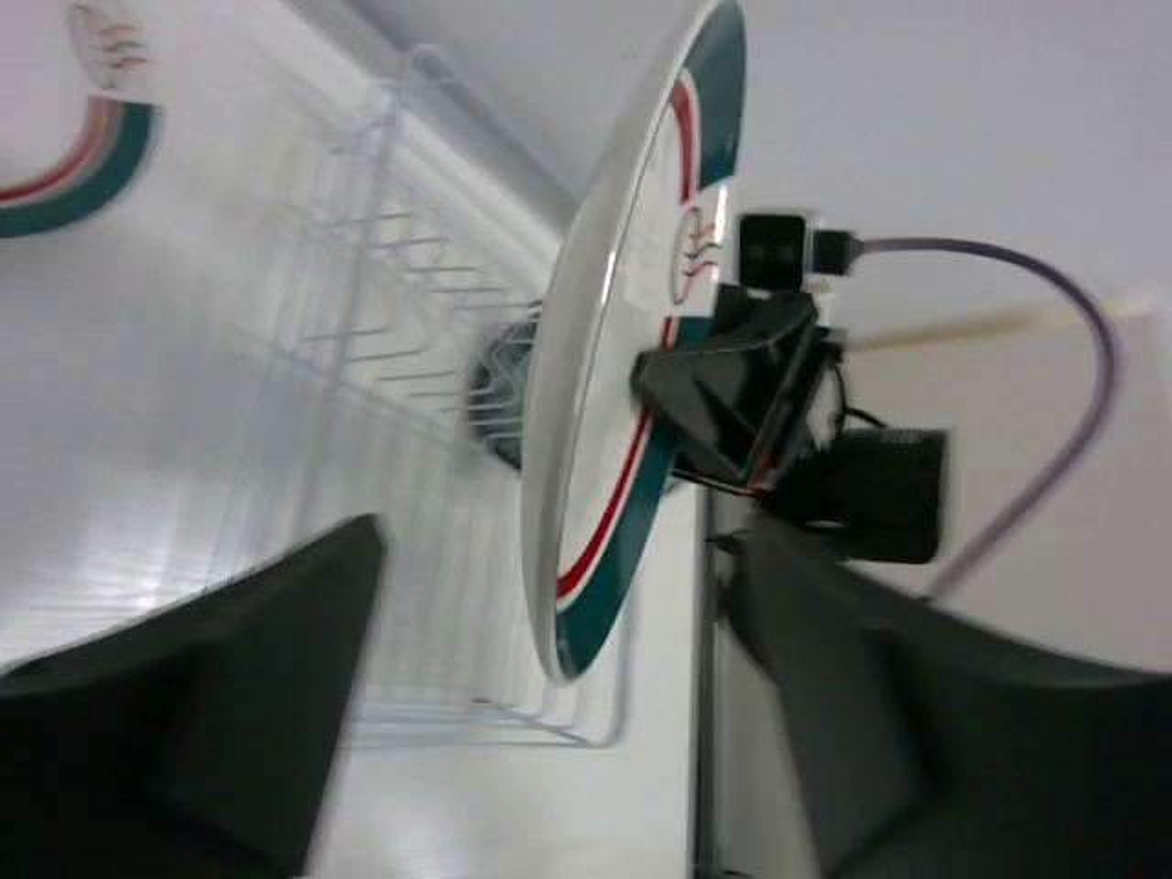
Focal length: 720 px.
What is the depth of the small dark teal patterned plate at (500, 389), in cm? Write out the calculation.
Physical span: about 11.3 cm
Edges: (491, 453), (505, 328)
Apparent span = sqrt((505 - 491)^2 + (453 - 328)^2) = 126 px
Depth = focal length * physical span / apparent span = 720 * 11.3 / 126 = 64.6 cm
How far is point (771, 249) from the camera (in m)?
0.384
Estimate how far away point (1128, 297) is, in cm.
92.8
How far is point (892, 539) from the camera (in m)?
0.359
